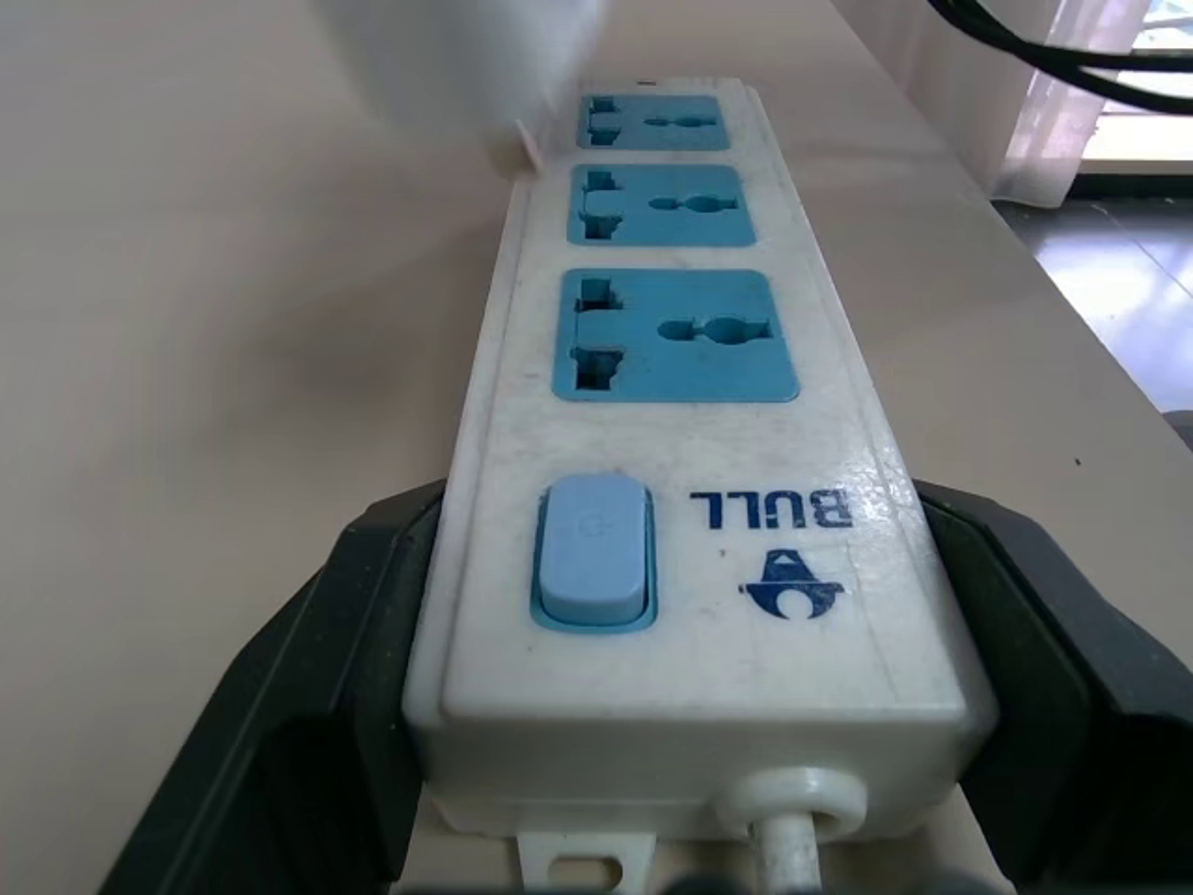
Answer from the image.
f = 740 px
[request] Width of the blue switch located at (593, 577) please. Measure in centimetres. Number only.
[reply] 1.1
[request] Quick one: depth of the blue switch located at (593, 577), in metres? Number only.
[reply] 0.073
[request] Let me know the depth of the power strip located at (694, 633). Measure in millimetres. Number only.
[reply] 72
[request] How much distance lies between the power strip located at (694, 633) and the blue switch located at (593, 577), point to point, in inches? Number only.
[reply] 0.4
